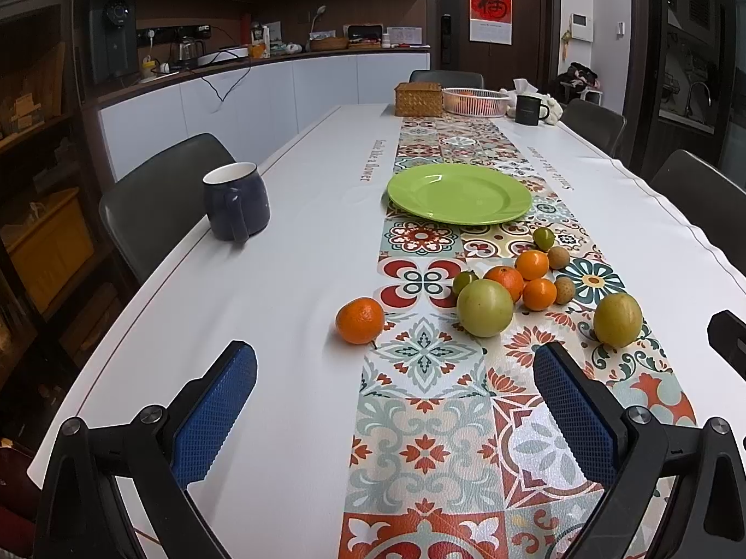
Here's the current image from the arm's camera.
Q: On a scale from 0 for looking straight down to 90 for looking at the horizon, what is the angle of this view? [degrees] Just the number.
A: 51
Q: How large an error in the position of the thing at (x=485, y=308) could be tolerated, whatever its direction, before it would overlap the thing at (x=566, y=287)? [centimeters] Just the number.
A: 6.8
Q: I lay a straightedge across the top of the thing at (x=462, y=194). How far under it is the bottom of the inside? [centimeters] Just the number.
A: 1.6
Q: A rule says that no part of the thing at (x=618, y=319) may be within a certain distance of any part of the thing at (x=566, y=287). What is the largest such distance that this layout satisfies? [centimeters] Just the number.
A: 3.9
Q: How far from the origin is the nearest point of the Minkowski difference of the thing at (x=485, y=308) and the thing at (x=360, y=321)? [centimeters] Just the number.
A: 6.0
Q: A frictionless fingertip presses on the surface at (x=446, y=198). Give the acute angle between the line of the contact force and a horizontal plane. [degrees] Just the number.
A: 87
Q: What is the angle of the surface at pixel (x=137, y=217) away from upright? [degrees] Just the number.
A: 31
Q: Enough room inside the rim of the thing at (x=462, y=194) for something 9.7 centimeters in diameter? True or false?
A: True.
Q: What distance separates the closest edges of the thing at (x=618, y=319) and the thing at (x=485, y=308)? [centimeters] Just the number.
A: 7.9
